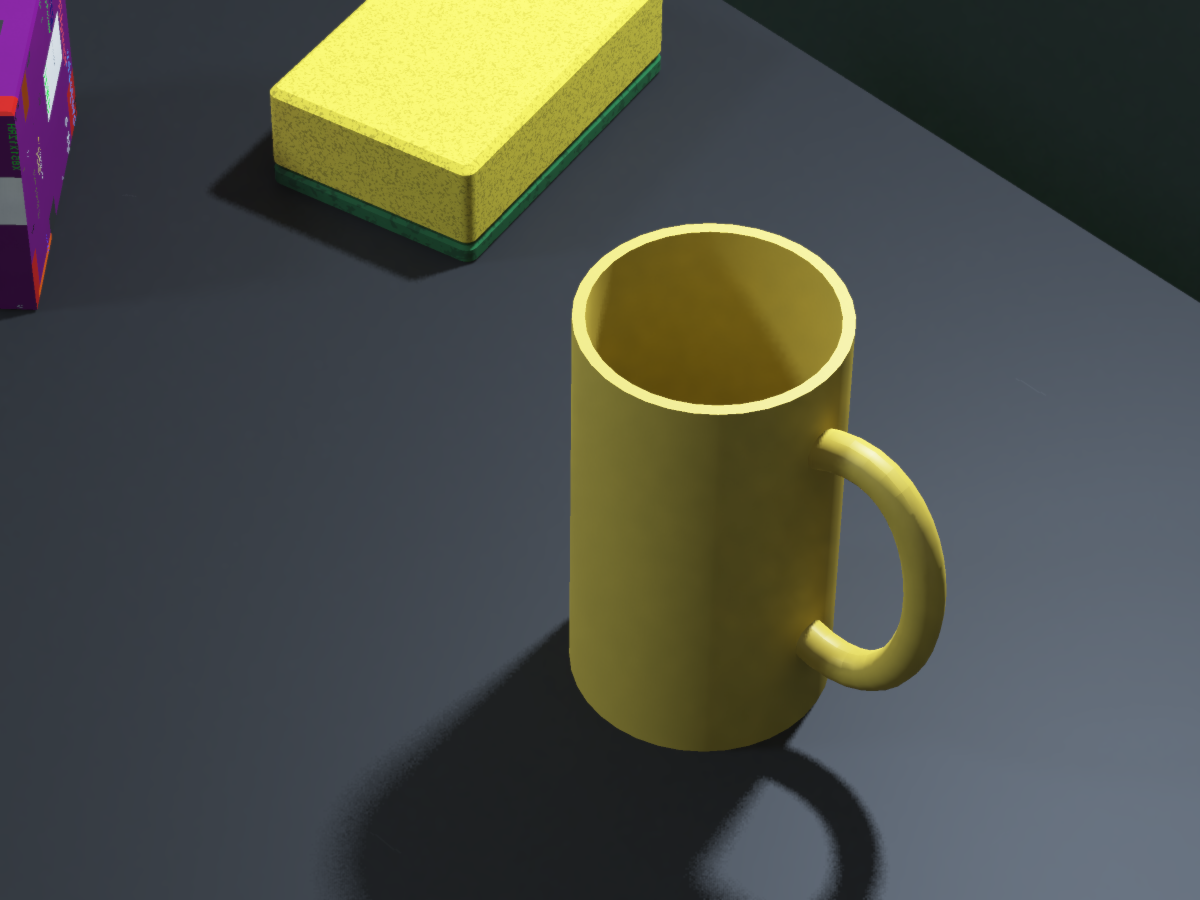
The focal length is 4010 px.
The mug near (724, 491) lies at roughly 36.3 in from the camera.
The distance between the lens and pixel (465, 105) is 43.6 in.
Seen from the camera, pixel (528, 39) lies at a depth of 44.5 in.
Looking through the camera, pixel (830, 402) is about 36.2 in away.
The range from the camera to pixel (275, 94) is 43.8 in.
